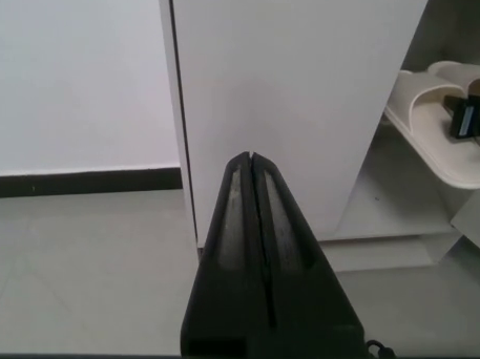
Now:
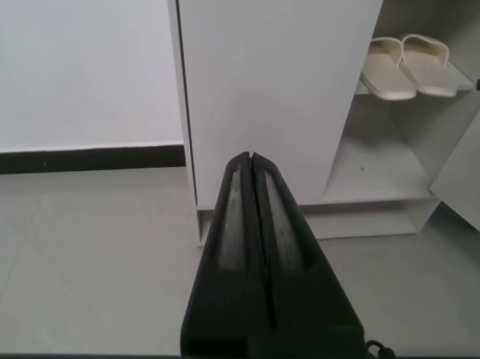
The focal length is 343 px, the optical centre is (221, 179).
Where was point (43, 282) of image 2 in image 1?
[29, 324]
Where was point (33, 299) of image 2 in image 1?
[17, 344]
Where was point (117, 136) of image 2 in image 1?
[110, 160]
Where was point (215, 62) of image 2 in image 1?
[217, 99]
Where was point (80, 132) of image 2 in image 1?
[70, 155]
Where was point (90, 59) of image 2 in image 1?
[80, 79]
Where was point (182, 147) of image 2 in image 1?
[179, 169]
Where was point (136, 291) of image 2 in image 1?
[129, 334]
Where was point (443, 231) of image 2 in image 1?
[463, 264]
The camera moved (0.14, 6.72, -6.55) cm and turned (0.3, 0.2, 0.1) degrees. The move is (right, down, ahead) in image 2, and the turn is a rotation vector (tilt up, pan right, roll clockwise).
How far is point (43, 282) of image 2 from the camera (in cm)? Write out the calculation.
In image 1: (29, 324)
Lens distortion: small
Corrected for the turn = (29, 324) rotated by (-0.3, -0.2, -0.1) degrees = (27, 327)
Shift in y = 327 - 282 = 45 px
Pixels from centre = 327 - 179 = 148 px
Depth = (focal length * move down - pixels from centre * move ahead) / shift = (343 * 6.72 - 148 * (-6.55)) / 45 = (2304.96 - (-969.4)) / 45 = 3274.36 / 45 = 72.8 cm
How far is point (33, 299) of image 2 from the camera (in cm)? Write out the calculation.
In image 1: (17, 344)
Lens distortion: small
Corrected for the turn = (17, 344) rotated by (-0.3, -0.2, -0.1) degrees = (15, 347)
Shift in y = 347 - 299 = 48 px
Pixels from centre = 347 - 179 = 168 px
Depth = (focal length * move down - pixels from centre * move ahead) / shift = (343 * 6.72 - 168 * (-6.55)) / 48 = (2304.96 - (-1100.4)) / 48 = 3405.36 / 48 = 70.9 cm
